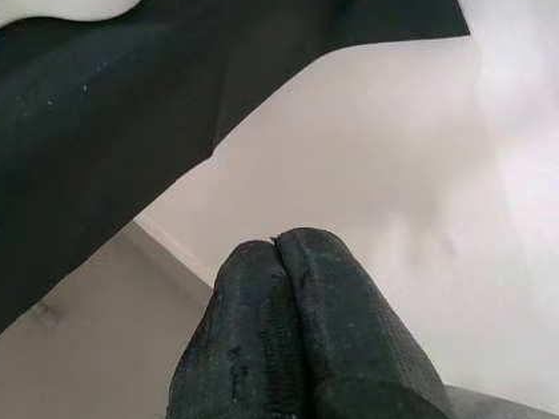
**Based on this photo, what's the distance between the surface at (558, 156) and the surface at (232, 359) in inches? Return JSON.**
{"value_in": 16.5}

**Estimate how far from the lens the surface at (232, 359) is. Answer in inches. Return JSON.**
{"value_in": 2.5}

**Quick one: depth of the surface at (328, 390) in inches? Return JSON.**
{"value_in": 2.4}

**Say which is more distant from the camera: the surface at (558, 156) or the surface at (330, 418). Return JSON.**
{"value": "surface at (558, 156)"}

**By what amount is the surface at (457, 222) deeper than the surface at (222, 415) in inches? Return JSON.**
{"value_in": 18.3}

**What depth would a depth sensor at the camera report for the surface at (530, 77) in inches? Return JSON.**
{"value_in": 15.3}

